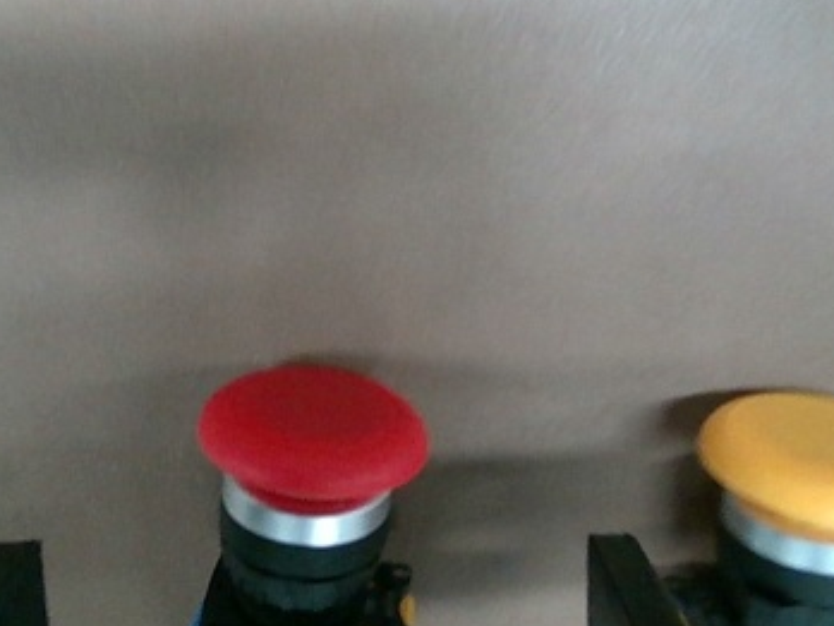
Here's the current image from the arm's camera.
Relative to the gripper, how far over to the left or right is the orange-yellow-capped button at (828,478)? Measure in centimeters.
Right 8.5 cm.
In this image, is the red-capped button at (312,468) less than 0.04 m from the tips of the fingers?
Yes.
